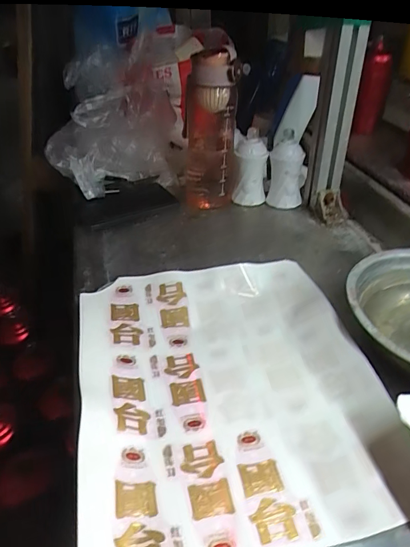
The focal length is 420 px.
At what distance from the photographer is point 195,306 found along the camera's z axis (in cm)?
49.0

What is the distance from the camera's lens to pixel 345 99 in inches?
23.62

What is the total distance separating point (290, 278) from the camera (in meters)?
0.515

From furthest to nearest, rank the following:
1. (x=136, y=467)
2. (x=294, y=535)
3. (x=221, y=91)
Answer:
(x=221, y=91), (x=136, y=467), (x=294, y=535)

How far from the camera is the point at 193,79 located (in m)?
0.645

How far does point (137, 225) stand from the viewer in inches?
26.30

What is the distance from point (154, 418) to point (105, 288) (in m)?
0.180

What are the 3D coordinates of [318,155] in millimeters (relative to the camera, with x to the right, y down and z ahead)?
(178, -185, 660)

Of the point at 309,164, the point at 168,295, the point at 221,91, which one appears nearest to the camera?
the point at 168,295

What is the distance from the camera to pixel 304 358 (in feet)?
1.412

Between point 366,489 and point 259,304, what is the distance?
22.4 cm

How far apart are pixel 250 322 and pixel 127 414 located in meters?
0.174

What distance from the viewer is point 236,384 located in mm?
404

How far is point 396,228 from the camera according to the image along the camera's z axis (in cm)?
63.0

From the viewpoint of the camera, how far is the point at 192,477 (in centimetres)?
32.9

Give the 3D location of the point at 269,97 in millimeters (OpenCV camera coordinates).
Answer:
(162, -438, 1046)

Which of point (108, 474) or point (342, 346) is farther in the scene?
point (342, 346)

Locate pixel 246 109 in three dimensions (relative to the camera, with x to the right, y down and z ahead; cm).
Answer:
(10.6, -41.3, 105.9)

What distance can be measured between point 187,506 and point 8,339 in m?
0.580

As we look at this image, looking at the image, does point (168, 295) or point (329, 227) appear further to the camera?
point (329, 227)

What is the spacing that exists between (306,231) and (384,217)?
12.2 cm

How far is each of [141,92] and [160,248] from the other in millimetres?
315

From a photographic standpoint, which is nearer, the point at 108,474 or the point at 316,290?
the point at 108,474
